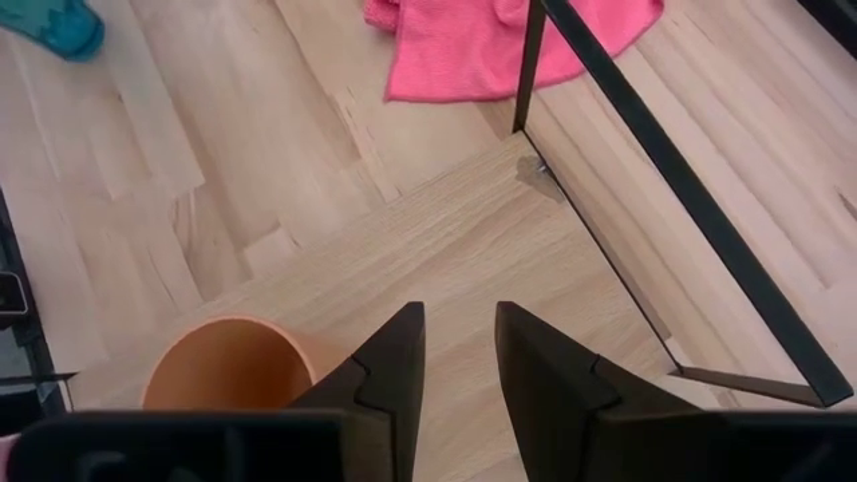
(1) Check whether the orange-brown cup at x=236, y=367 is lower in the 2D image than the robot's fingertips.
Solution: yes
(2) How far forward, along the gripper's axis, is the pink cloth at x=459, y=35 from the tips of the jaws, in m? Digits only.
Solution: 0.342
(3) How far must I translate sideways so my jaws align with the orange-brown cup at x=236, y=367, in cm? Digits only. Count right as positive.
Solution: -11.8
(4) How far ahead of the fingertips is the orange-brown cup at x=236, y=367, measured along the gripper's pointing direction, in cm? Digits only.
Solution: 10.9
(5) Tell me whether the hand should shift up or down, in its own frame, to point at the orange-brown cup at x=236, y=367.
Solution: down
